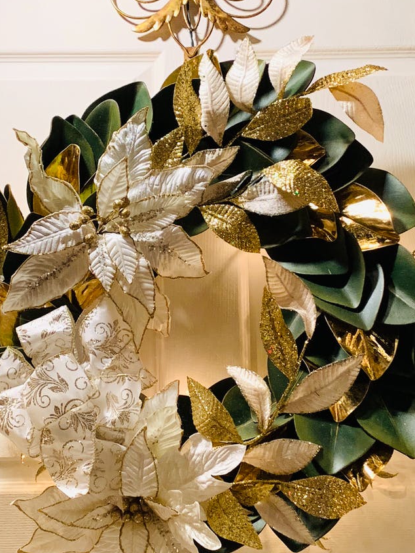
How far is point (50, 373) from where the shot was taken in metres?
0.68

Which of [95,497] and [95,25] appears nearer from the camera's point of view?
[95,497]

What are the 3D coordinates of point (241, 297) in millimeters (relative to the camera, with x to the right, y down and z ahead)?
(45, 28, 893)

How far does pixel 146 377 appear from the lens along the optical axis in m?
0.72

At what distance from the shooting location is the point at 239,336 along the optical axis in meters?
0.88

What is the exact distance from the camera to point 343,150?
0.77 metres

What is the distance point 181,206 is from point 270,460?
29 centimetres

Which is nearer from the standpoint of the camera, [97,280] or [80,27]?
[97,280]

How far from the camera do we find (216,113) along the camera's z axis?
2.47 feet

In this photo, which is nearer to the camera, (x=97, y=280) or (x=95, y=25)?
(x=97, y=280)

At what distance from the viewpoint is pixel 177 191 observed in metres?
0.70

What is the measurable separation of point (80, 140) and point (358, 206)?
325mm

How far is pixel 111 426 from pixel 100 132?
1.11 ft

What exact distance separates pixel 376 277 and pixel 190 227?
22 cm

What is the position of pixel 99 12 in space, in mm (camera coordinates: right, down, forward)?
(-151, -371, 943)

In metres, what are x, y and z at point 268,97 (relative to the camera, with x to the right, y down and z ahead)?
(0.07, -0.21, 0.79)

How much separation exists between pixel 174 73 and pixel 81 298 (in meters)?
0.30

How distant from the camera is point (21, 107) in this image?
36.5 inches

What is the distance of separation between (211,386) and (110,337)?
0.62 feet

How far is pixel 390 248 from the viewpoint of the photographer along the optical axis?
30.5 inches

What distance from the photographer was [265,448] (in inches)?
28.5
